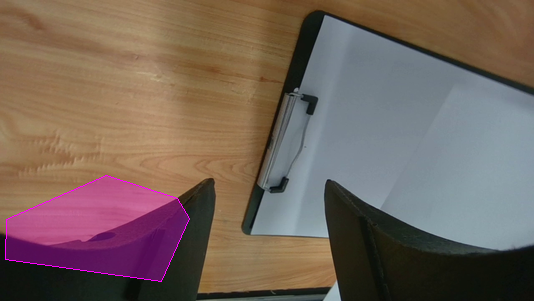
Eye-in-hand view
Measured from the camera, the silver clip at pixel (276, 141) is 23.9 cm away.
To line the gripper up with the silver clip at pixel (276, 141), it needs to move 0.5 cm to the right.
